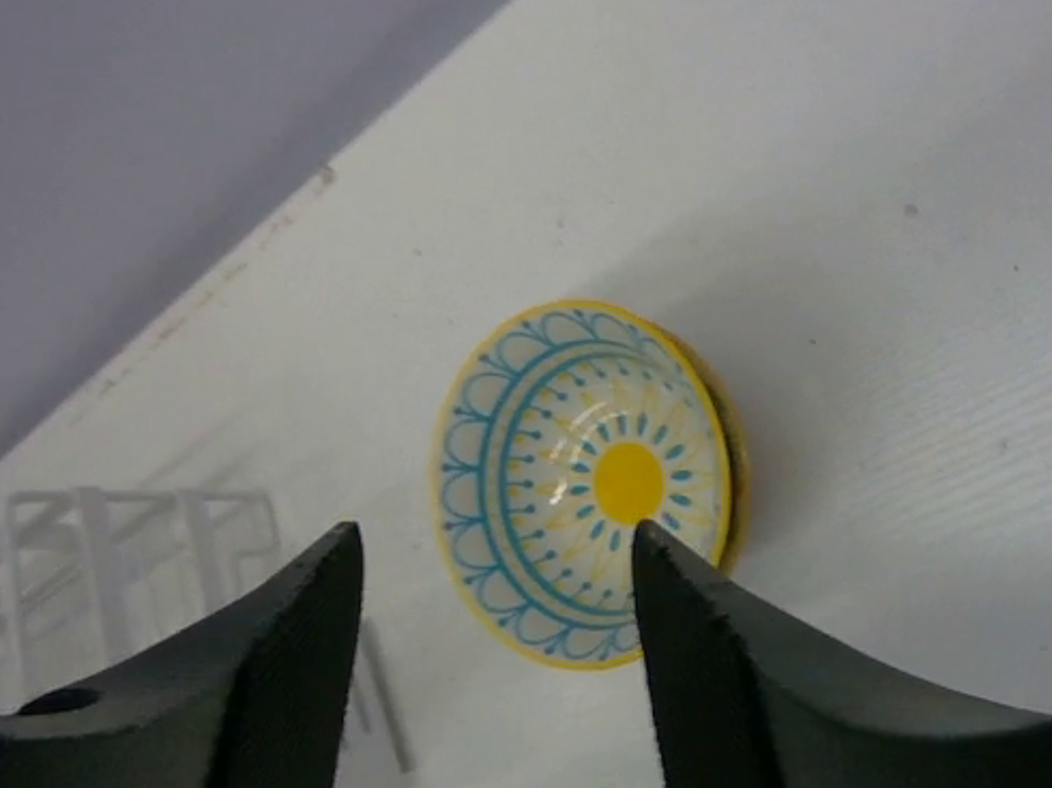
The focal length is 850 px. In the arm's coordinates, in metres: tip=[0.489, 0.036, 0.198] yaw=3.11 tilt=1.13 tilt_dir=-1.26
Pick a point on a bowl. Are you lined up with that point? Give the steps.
Bowl: at (578, 430)
Going straight down, the gripper lands at: (817, 534)
Error right in the picture ≈ -0.082 m
Error up in the picture ≈ 0.041 m
Picture right, in the arm's axes = (cos(yaw), sin(yaw)) = (cos(3.11), sin(3.11)) = (-1.000, 0.032)
Picture up, in the arm's axes = (-sin(yaw), cos(yaw)) = (-0.032, -1.000)
Move = error right · picture right + error up · picture up = -0.082 · (-1.000, 0.032) + 0.041 · (-0.032, -1.000) = (0.081, -0.044) m
Target = tip + move = (0.489, 0.036) + (0.081, -0.044) = (0.570, -0.008) m
Distance to move = √(0.081² + (-0.044)²) = 0.092 m
Lined up (within 0.02 m)? 0.092 ≥ 0.02, so no
